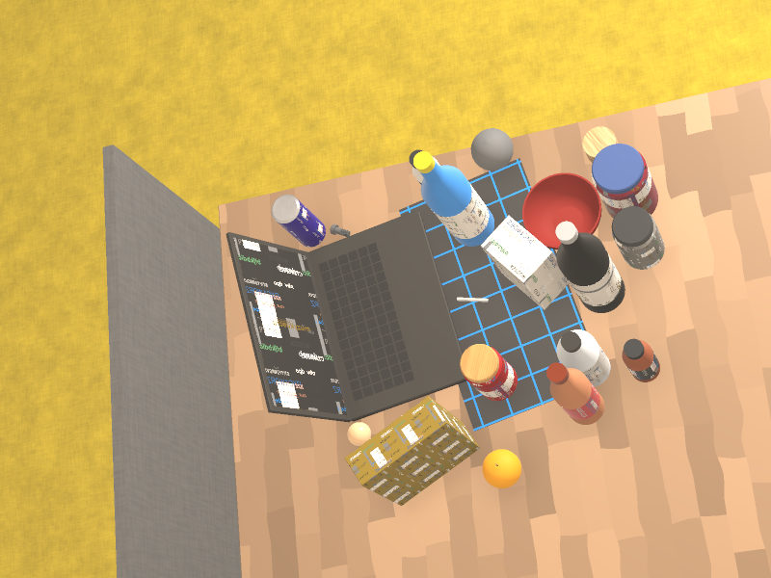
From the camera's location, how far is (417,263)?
2.450 meters

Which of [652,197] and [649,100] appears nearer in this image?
[652,197]

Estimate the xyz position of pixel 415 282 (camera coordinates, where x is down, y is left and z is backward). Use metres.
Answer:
(-0.011, -0.052, -2.441)

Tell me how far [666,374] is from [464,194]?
433mm

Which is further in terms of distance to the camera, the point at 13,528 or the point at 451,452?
the point at 13,528

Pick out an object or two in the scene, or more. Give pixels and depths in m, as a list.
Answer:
- box (525, 262): 2.236 m

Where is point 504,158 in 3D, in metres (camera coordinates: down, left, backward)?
(-0.223, -0.203, -2.416)

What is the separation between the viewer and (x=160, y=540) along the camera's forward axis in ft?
7.402

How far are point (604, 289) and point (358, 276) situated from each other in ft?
1.523

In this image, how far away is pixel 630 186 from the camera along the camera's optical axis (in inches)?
87.45

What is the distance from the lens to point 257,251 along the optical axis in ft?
7.908

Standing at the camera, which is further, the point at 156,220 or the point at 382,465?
the point at 156,220

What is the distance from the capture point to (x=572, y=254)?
2124 mm

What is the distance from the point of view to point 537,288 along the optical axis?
7.482ft

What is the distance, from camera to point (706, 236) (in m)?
2.314

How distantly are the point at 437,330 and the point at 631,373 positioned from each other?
345 millimetres

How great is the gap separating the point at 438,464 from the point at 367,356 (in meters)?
0.251

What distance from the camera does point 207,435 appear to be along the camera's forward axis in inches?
98.89
